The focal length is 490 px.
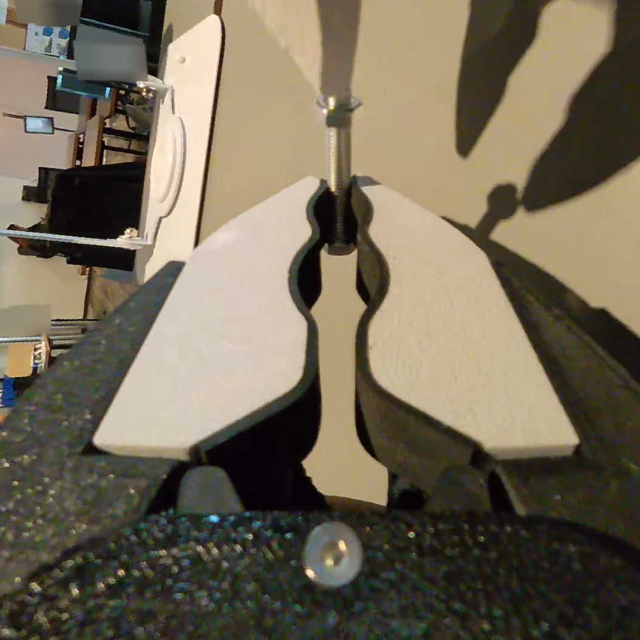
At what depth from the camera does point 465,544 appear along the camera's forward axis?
0.056 m

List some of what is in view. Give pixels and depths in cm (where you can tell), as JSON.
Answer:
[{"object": "small silver nut", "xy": [339, 107]}, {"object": "silver bolt", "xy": [338, 161], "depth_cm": 11.4}]

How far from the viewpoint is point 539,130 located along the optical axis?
0.120m

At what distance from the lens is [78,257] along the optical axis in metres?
2.584

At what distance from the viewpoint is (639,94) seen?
0.098 meters

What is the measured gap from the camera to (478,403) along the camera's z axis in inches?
2.88

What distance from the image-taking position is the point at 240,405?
73 millimetres

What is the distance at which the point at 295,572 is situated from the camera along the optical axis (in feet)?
0.181
